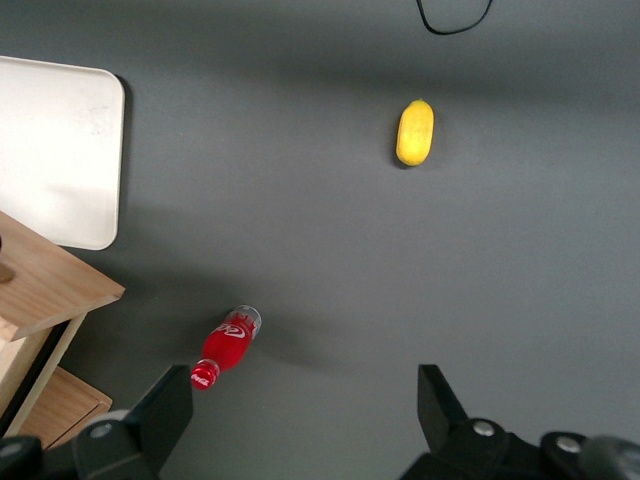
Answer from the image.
<question>need width of the yellow fruit
Answer in millimeters. Number only.</question>
<answer>44</answer>
<question>Length of the yellow fruit (longest side) in millimeters? Number only.</question>
<answer>91</answer>
<question>For the red bottle and the white tray, whose distance to the camera is larger?</question>
<answer>white tray</answer>
